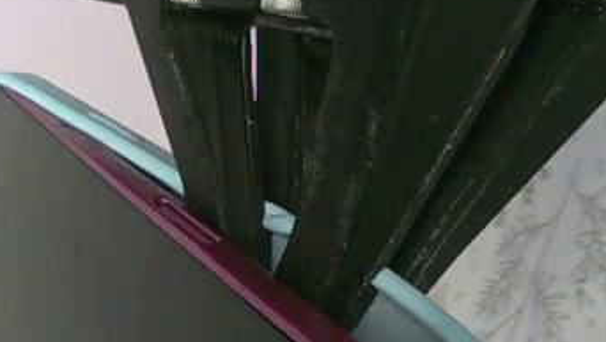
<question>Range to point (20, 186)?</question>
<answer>around 16.7 centimeters</answer>
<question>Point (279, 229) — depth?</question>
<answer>around 12.7 centimeters</answer>
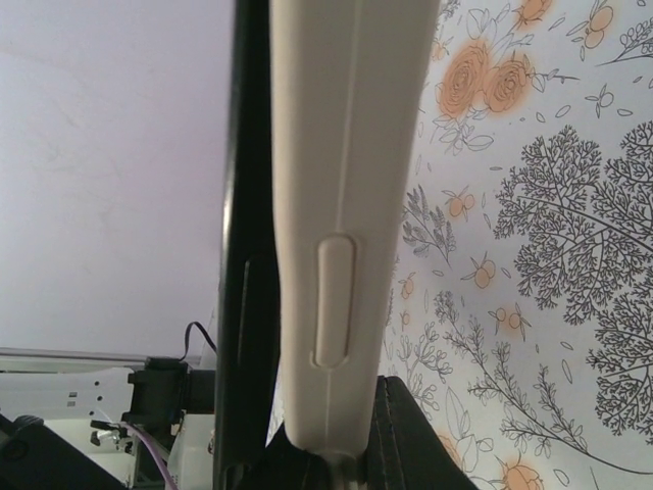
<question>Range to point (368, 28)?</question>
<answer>around 3.3 centimeters</answer>
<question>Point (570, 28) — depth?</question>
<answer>around 18.8 centimeters</answer>
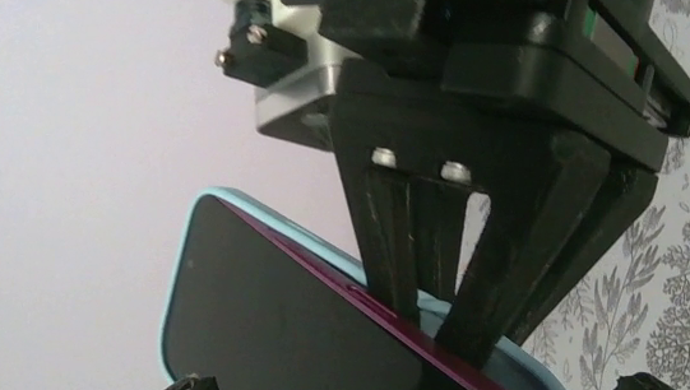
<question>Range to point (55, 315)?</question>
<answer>around 40.2 centimeters</answer>
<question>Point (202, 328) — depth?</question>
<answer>around 19.4 centimeters</answer>
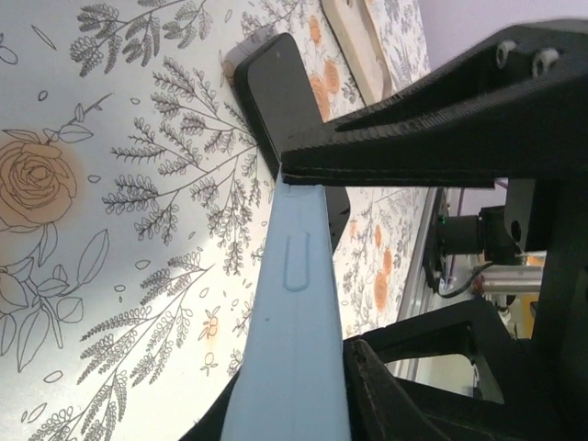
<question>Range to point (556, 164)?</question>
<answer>around 7.2 centimeters</answer>
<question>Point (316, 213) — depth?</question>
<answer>around 8.8 centimeters</answer>
